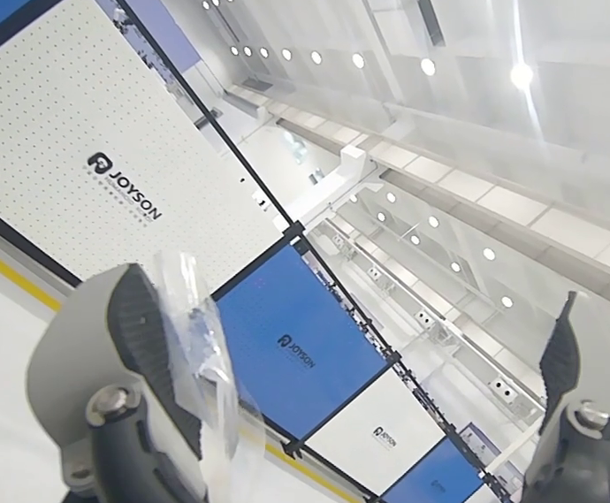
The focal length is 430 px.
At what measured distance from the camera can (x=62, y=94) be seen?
75.81 inches

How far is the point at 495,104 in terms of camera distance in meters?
9.442

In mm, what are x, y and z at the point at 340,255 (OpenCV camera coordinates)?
(1239, 149, 14231)

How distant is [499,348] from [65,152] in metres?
11.860

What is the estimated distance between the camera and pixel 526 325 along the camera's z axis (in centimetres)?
1150.2

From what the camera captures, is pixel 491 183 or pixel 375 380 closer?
pixel 375 380

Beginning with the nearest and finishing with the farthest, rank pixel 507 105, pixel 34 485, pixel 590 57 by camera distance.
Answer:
pixel 34 485 → pixel 590 57 → pixel 507 105

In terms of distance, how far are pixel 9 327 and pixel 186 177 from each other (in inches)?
39.21

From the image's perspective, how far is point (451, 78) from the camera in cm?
1016.7

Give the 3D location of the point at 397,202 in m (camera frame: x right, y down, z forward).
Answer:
(3.126, -1.642, 14.087)

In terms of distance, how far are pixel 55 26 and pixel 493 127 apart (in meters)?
10.012

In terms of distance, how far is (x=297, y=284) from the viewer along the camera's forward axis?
2664 millimetres

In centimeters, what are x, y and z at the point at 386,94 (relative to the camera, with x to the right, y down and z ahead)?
(245.5, -472.0, 1266.6)

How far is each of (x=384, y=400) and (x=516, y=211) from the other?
26.035 feet

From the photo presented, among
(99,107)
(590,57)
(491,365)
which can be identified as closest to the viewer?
(99,107)

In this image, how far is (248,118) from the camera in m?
15.748

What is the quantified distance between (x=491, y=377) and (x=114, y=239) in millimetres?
11223

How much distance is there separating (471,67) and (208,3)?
10.540m

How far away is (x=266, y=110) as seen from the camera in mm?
15802

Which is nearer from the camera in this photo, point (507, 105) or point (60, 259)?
point (60, 259)

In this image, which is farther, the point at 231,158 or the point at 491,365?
the point at 491,365

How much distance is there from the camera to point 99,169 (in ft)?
6.828

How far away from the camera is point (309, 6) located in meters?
12.907
